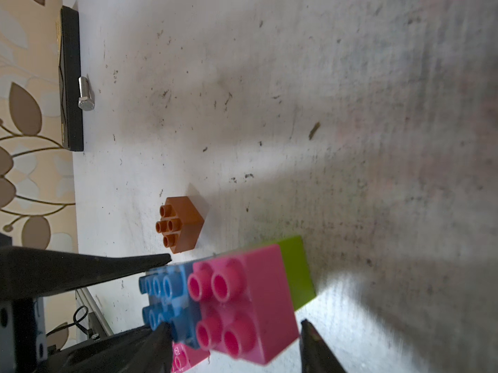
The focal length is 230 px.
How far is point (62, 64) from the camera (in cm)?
46.0
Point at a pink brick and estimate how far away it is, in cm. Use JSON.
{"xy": [252, 301], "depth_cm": 7.5}
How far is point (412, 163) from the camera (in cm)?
8.6
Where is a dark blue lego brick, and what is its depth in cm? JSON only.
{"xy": [171, 307], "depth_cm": 10.1}
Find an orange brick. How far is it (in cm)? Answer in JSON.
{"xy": [180, 224], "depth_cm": 17.6}
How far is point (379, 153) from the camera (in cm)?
9.4
